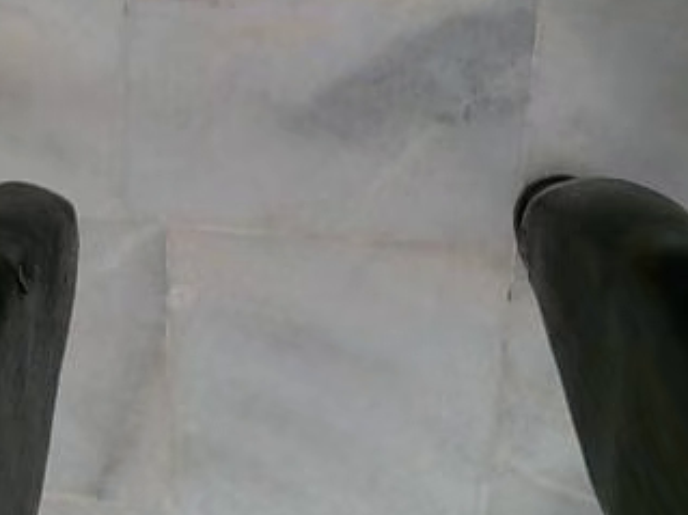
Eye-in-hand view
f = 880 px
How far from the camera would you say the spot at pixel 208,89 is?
About 66.8cm
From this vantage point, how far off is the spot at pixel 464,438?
About 69.4cm
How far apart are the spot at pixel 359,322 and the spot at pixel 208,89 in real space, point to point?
About 21.5cm
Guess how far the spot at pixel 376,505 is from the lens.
About 71.4cm
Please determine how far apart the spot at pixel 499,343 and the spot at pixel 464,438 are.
About 7.9cm
